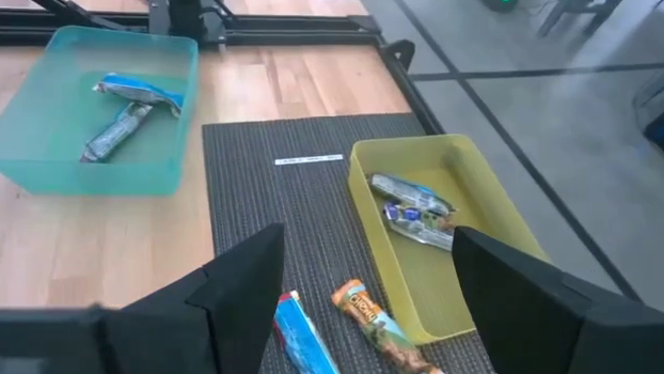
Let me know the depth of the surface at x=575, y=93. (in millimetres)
~2429 millimetres.
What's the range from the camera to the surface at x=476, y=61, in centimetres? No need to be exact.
~246 centimetres.
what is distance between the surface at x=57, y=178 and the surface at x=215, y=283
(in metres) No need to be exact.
~0.43 metres.
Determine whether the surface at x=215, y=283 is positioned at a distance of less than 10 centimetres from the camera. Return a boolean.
True
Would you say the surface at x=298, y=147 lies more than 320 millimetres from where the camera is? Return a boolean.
True
